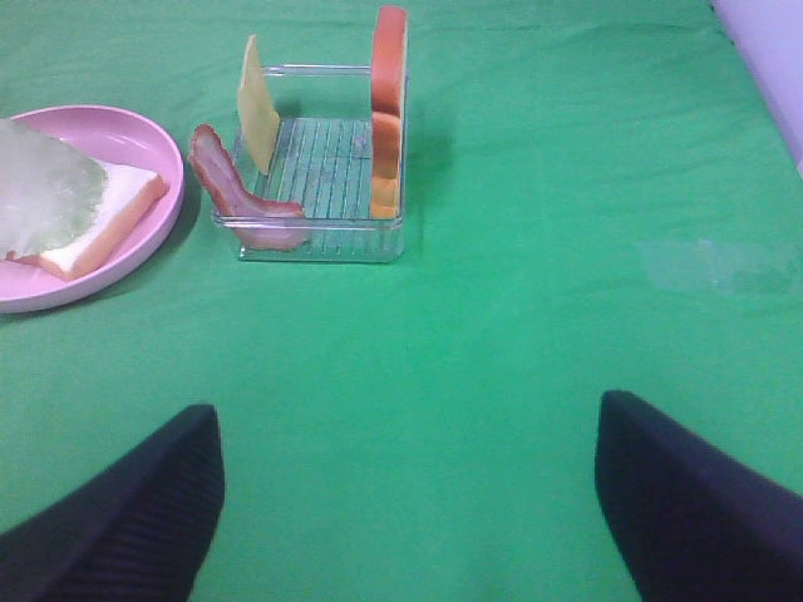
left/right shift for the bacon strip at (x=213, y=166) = 12.3 cm to the left
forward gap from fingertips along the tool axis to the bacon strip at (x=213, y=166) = 33.6 cm
